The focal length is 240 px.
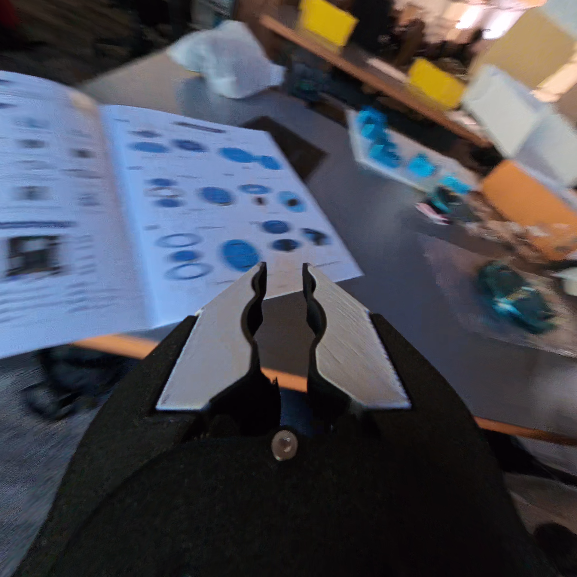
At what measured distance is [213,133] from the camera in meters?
0.326

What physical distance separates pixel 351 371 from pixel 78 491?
6.7 centimetres

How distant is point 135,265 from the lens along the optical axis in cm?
18.2

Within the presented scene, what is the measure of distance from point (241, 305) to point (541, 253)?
0.743 m

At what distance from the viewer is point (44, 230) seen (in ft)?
0.535

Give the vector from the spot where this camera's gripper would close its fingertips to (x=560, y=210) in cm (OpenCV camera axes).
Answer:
(58.4, -15.3, 36.7)

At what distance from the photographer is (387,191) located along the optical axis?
1.438ft

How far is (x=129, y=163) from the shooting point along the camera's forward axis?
0.775 feet

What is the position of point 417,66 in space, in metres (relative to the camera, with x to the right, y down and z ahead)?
(0.755, -1.300, 1.416)

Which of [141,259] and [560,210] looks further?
[560,210]

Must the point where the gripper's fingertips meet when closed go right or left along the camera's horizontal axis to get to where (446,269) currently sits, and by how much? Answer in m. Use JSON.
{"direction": "right", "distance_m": 0.233}

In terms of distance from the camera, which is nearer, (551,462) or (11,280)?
(11,280)

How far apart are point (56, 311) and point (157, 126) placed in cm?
25.2

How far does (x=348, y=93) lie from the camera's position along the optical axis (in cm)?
116.6

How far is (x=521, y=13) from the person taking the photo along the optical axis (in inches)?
35.90

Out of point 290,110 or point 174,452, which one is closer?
point 174,452

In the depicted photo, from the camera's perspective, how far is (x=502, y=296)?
319 millimetres

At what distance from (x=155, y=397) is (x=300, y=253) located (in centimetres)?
21.0

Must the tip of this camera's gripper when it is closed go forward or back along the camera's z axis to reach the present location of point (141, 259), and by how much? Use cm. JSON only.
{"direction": "forward", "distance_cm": 3.3}

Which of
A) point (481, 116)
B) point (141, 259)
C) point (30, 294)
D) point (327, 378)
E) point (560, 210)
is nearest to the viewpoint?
point (327, 378)

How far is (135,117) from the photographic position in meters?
0.281

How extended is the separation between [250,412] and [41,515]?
0.815m

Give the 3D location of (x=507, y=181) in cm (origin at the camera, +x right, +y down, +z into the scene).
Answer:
(55.4, -27.1, 61.3)

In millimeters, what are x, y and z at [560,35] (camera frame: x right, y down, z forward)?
(1062, -990, 946)

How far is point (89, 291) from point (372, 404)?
0.178 m

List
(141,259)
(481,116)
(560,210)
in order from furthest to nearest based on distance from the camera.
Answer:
(481,116) → (560,210) → (141,259)

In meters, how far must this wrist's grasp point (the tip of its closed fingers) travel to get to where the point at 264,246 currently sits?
0.098
